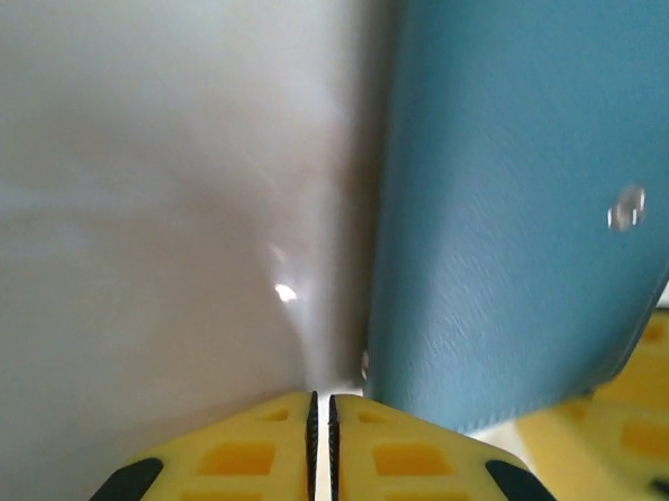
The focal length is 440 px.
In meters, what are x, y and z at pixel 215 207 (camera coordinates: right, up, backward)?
(-0.019, 0.007, -0.069)

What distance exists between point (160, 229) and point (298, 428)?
0.128ft

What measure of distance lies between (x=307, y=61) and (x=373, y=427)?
60 millimetres

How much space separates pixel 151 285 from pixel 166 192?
0.015 m

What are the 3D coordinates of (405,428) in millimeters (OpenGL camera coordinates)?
(12, -30, -74)

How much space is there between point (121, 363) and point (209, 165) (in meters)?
0.034

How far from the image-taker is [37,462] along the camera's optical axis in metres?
0.066

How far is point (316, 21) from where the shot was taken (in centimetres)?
6.8

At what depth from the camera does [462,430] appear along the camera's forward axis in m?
0.097

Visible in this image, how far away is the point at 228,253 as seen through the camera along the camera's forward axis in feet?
0.240

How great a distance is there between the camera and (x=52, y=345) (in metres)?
0.062

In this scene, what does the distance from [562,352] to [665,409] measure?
0.040 meters

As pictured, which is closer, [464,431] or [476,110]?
[476,110]

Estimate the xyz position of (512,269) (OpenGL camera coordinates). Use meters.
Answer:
(0.033, -0.003, -0.084)

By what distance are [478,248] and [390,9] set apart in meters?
0.044

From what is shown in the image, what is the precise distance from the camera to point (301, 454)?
0.218 ft

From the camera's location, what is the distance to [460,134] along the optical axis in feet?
0.226

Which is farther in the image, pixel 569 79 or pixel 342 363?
pixel 342 363

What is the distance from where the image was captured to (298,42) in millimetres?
67

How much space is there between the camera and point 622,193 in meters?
0.089

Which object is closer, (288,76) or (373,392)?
(288,76)
